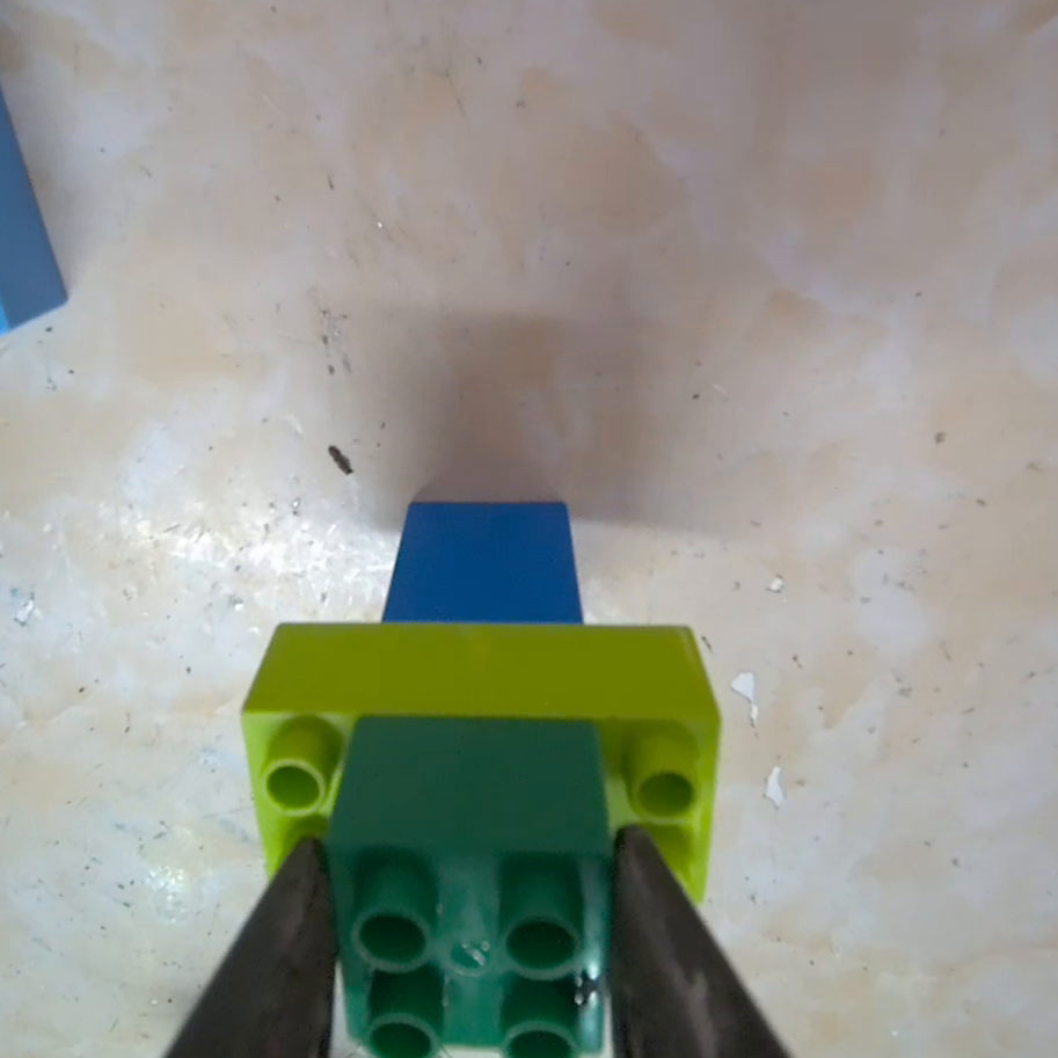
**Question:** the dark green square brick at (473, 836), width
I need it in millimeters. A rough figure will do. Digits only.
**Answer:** 30

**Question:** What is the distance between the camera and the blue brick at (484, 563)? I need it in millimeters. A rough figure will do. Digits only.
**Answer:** 139

